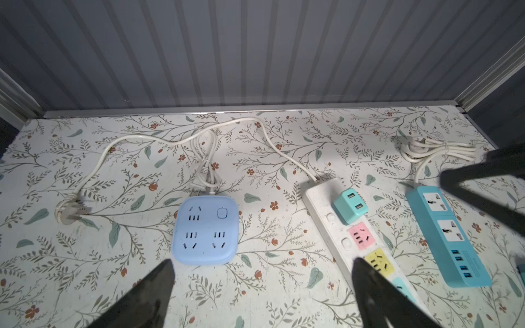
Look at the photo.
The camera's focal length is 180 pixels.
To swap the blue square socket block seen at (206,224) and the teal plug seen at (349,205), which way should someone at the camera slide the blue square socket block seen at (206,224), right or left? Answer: right
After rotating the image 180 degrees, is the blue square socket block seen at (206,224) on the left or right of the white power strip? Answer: right
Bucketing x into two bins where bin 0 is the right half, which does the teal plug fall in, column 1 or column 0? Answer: column 0
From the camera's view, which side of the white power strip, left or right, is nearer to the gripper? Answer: left
